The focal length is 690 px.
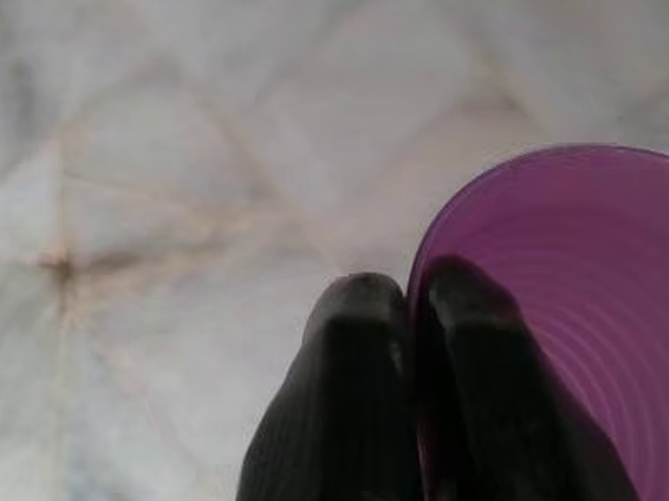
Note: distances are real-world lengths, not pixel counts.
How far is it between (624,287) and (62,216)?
726mm

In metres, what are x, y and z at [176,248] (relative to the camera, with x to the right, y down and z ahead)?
(-0.167, -0.001, 0.733)

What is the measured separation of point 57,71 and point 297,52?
0.282 m

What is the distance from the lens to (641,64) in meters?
0.784

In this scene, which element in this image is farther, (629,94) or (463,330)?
(629,94)

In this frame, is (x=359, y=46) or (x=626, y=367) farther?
(x=359, y=46)

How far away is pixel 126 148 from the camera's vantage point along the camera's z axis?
771 millimetres

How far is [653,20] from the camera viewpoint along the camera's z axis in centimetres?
78.9

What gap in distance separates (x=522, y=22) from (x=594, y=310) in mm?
744

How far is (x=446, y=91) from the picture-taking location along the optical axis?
30.86 inches

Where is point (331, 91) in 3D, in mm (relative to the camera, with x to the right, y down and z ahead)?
(-3, -181, 779)

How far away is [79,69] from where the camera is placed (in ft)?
2.634

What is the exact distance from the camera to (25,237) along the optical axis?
760mm

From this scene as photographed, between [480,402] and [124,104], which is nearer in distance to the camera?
[480,402]

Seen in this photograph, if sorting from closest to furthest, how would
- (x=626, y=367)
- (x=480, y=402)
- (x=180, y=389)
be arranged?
(x=480, y=402), (x=626, y=367), (x=180, y=389)

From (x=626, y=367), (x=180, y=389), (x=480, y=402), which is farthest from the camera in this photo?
(x=180, y=389)

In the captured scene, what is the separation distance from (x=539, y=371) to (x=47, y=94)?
0.837m

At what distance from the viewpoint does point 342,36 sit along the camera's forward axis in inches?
31.33

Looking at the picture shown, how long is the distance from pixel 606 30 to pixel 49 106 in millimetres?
656

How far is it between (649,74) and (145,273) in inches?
24.23

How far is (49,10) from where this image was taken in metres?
0.820

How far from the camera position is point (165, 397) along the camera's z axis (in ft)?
2.334

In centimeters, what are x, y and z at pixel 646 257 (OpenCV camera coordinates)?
(5.8, 0.1, 12.5)
